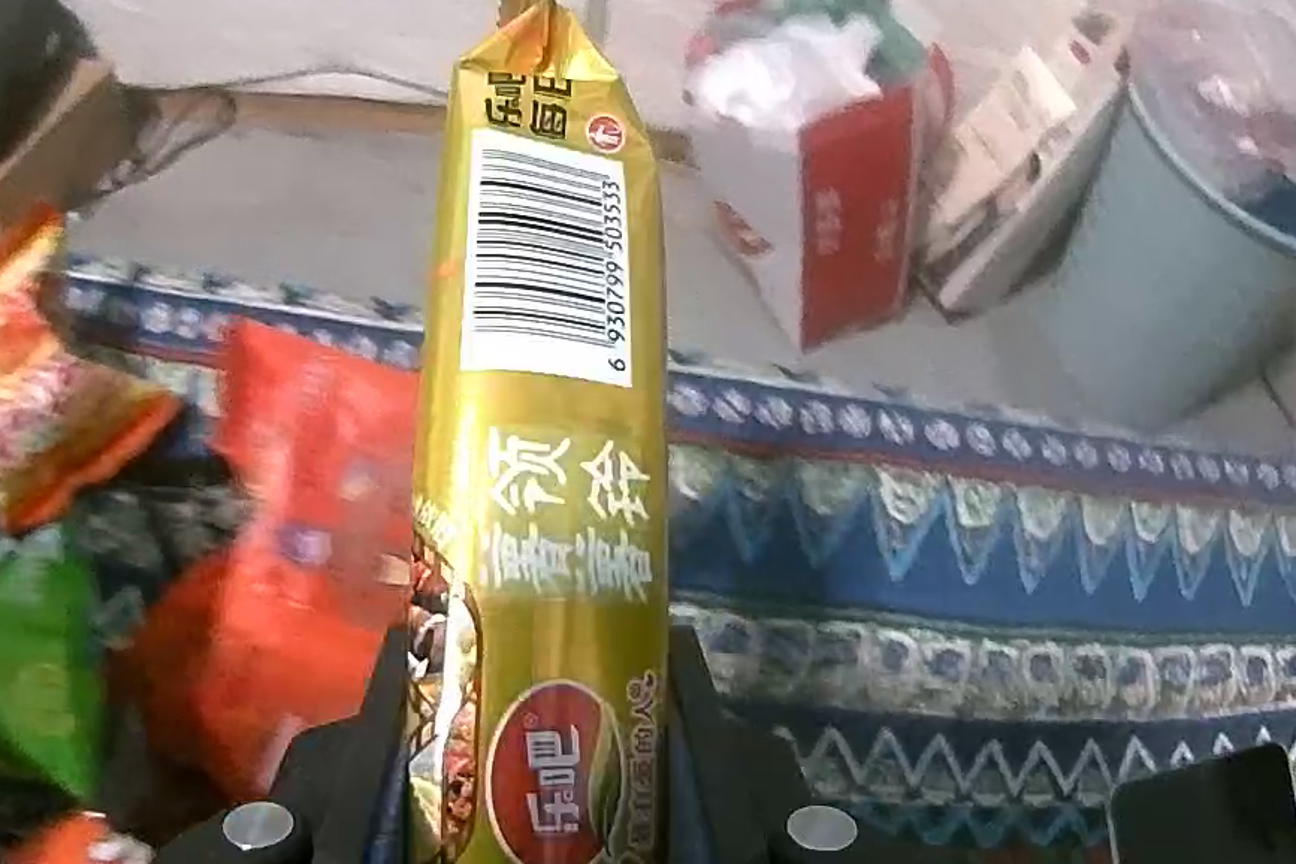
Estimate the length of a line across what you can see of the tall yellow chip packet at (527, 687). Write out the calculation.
Actual span: about 2.7 cm
Edges: (412, 684), (663, 691)
Apparent span = sqrt((663 - 412)^2 + (691 - 684)^2) = 251 px
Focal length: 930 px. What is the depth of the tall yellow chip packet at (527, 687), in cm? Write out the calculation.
Distance from the camera = focal length * actual span / apparent span = 930 * 2.7 / 251 = 10.0 cm
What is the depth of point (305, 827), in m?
0.08
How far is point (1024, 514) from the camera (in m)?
0.27
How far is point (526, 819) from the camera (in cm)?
8.7
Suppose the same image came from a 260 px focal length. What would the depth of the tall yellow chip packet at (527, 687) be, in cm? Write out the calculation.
Distance from the camera = focal length * actual span / apparent span = 260 * 2.7 / 251 = 2.8 cm
